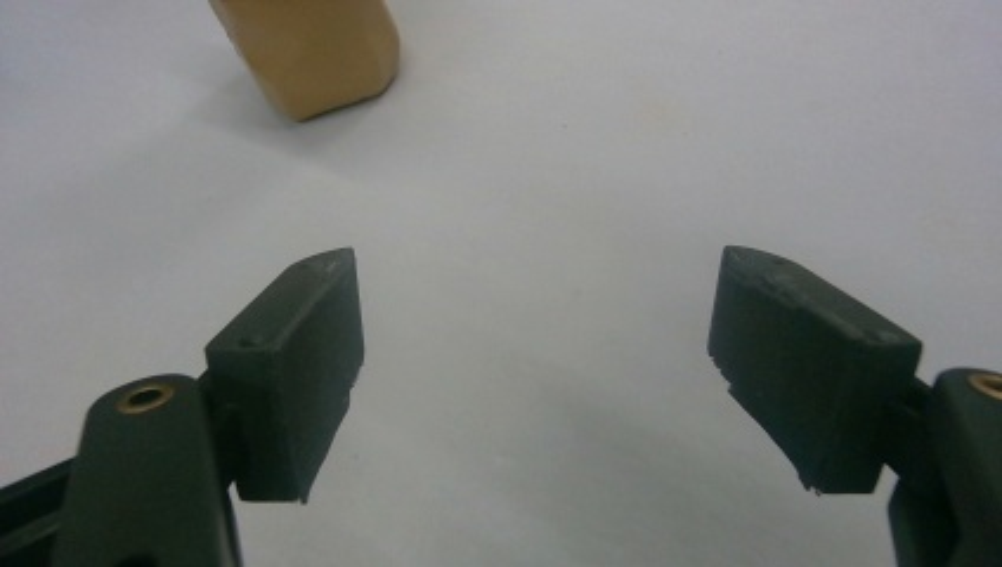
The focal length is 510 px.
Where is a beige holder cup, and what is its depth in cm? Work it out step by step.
Location: (317, 46)
Opposite edges: (244, 60), (398, 60)
Apparent size = 398 - 244 = 154 px
True size ~ 6.4 cm
Distance from the camera = focal length * true size / apparent size = 510 * 6.4 / 154 = 21.2 cm
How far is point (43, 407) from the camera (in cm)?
16.5
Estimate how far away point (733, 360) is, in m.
0.093
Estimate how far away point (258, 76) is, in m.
0.215
